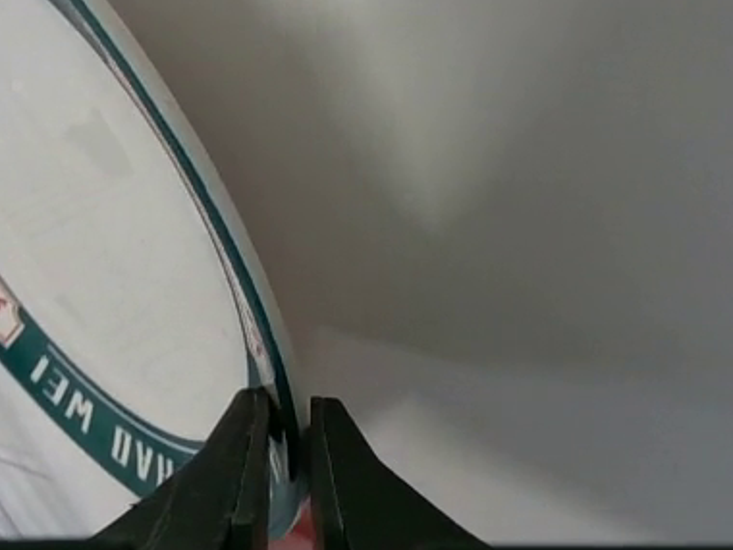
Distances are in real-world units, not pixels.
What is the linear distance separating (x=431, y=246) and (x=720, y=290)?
0.149 feet

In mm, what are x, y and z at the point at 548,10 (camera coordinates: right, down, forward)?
(23, -34, 101)

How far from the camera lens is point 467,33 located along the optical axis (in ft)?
0.357

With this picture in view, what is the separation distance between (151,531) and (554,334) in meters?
0.076

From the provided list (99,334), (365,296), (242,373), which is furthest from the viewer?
(99,334)

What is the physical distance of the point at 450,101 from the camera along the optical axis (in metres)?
0.116

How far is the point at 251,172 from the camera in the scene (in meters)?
0.146

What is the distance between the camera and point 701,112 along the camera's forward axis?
9.9cm

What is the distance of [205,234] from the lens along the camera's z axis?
15.3 cm

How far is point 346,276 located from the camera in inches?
5.83

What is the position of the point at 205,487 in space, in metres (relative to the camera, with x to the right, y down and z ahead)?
(-0.021, 0.027, 0.095)

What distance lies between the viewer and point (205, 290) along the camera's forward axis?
162mm

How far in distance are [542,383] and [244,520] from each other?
2.66 inches

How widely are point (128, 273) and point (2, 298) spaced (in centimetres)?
6.2

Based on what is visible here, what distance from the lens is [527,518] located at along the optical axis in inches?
6.25

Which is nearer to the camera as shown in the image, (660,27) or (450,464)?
(660,27)

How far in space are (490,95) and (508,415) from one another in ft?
0.207

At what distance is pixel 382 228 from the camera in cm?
13.7

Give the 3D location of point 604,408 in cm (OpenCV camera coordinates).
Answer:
(4.0, 2.3, 13.2)

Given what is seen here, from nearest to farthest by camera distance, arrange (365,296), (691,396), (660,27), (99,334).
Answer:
1. (660,27)
2. (691,396)
3. (365,296)
4. (99,334)

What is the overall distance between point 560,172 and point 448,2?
0.029 meters

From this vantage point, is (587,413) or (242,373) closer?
(587,413)

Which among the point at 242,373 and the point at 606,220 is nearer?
the point at 606,220
